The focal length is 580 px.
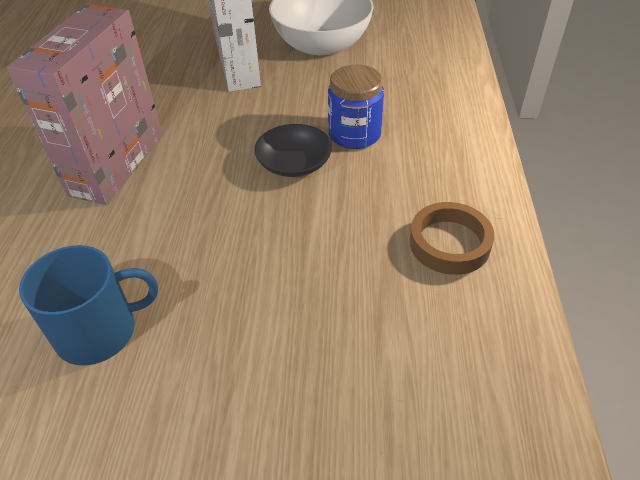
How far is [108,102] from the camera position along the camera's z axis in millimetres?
729

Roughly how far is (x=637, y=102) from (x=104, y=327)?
2.434 m

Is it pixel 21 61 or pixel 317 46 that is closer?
pixel 21 61

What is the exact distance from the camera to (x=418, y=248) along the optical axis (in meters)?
0.684

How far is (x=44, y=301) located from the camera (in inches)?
23.96

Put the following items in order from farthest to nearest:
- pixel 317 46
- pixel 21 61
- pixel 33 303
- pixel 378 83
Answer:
pixel 317 46 → pixel 378 83 → pixel 21 61 → pixel 33 303

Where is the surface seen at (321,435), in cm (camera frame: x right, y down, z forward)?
(0.1, 18.6, 55.1)

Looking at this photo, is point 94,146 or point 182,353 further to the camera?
point 94,146

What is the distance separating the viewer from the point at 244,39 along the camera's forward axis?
0.892 metres

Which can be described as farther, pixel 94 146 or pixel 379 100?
pixel 379 100

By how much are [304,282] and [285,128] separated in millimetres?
270

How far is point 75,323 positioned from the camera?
0.556 m

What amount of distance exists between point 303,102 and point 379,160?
0.606 feet

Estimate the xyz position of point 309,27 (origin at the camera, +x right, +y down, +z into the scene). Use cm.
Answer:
(-2.0, -39.5, 107.4)

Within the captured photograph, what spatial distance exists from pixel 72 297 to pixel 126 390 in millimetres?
132

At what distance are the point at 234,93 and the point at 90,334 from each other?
20.00 inches

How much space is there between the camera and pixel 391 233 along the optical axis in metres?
0.728

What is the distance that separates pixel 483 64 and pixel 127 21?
585 millimetres

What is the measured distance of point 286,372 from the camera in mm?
598

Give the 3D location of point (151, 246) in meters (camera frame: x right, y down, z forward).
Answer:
(-0.210, 0.008, 0.721)

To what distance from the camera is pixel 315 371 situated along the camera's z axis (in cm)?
59.8

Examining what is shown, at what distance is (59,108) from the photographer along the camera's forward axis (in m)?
0.664

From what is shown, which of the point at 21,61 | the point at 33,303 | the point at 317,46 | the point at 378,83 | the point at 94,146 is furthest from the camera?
the point at 317,46
